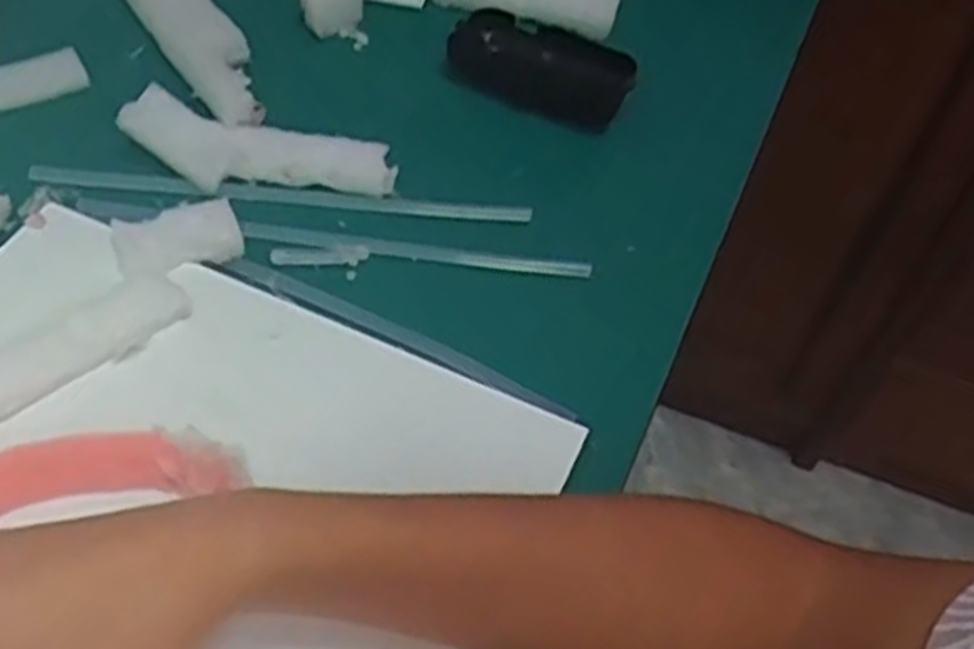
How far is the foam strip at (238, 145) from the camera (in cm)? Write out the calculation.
Opposite edges: (115, 120), (391, 193)
Physical size ≈ 15.3 cm
Size in the image = √((391 − 115)² + (193 − 120)²) = 285 px
Focal length ≈ 1030 px
Distance = focal length × physical size / size in the image = 1030 × 15.3 / 285 = 55.3 cm
